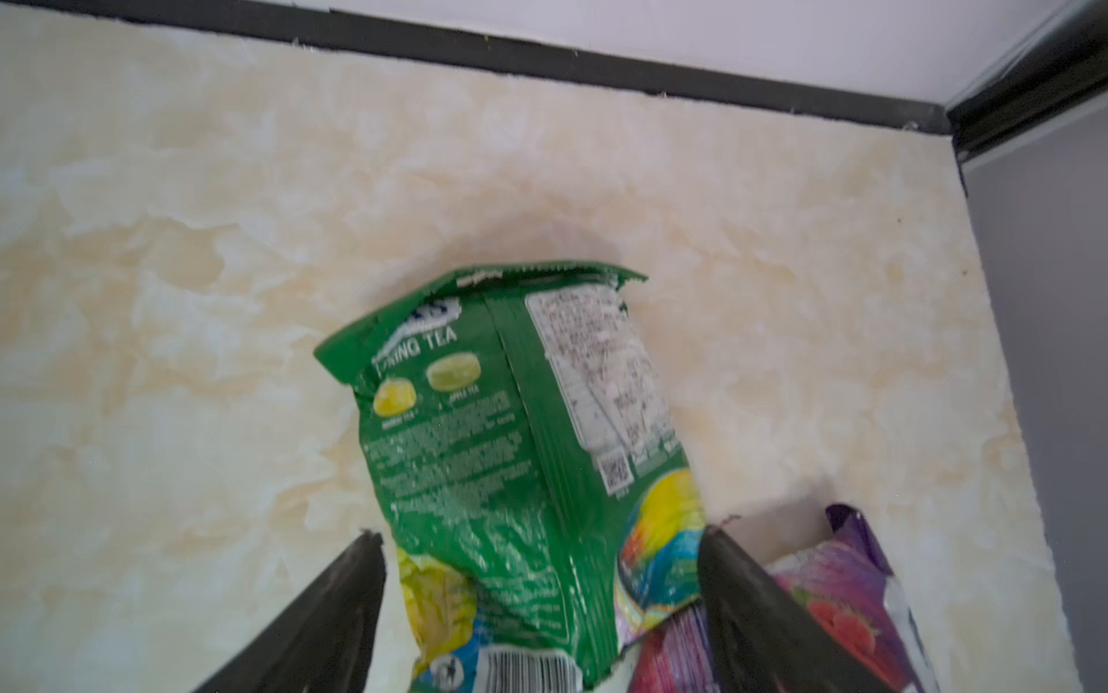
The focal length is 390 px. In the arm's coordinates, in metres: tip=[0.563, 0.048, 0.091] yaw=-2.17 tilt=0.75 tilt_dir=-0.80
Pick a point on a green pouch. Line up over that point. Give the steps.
Green pouch: at (536, 489)
Going straight down, the gripper lands at: (524, 528)
Gap right in the image ≈ 0.003 m
Gap up in the image ≈ 0.011 m
Image right, in the arm's axes = (cos(yaw), sin(yaw)) = (cos(-2.17), sin(-2.17)) = (-0.564, -0.826)
Image up, in the arm's axes = (-sin(yaw), cos(yaw)) = (0.826, -0.564)
Move = gap right × image right + gap up × image up = 0.003 × (-0.564, -0.826) + 0.011 × (0.826, -0.564) = (0.007, -0.009) m
Target = tip + move = (0.563, 0.048) + (0.007, -0.009) = (0.570, 0.039) m
Distance to move = √(0.007² + (-0.009)²) = 0.011 m
Lined up before moving (within 0.02 m)? 0.011 < 0.02, so yes
